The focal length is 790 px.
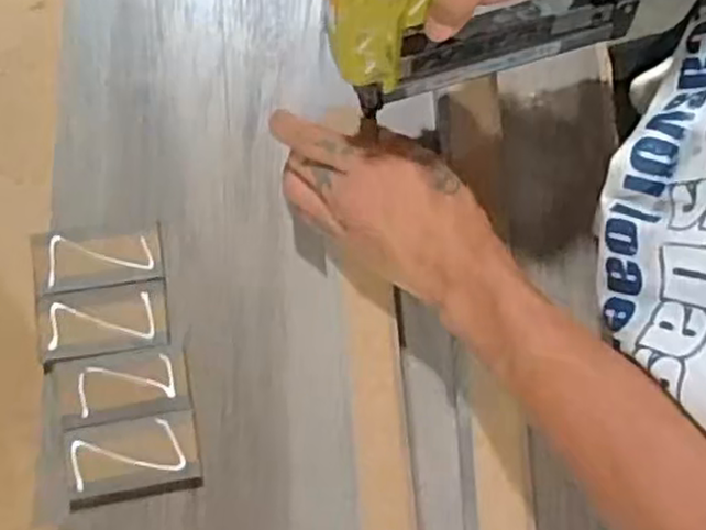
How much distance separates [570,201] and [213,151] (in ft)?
0.775

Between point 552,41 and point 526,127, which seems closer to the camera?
point 552,41

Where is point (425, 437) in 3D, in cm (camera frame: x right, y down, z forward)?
(4.3, 10.2, 48.8)

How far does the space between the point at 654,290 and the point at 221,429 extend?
263 mm

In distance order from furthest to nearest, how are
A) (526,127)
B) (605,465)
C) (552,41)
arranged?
(526,127), (552,41), (605,465)

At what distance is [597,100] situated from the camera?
529 mm

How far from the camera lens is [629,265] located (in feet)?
1.381

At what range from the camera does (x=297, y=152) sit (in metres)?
0.458

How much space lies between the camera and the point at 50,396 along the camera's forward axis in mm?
491

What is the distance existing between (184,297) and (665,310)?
0.282 metres

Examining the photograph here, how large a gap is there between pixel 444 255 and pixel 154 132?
0.218m

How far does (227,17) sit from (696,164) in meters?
0.320

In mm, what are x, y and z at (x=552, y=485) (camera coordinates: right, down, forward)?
(120, 131, 492)

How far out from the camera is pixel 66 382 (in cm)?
49.1

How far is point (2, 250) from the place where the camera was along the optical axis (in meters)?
0.504

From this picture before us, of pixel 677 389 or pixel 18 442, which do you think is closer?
pixel 677 389

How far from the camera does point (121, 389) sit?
0.489 meters

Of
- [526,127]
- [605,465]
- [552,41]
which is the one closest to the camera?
[605,465]

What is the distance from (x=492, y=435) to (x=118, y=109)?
12.52 inches

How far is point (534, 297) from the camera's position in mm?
419

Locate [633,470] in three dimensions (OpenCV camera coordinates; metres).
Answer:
(0.122, 0.088, 0.356)

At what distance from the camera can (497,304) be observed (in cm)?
41.8
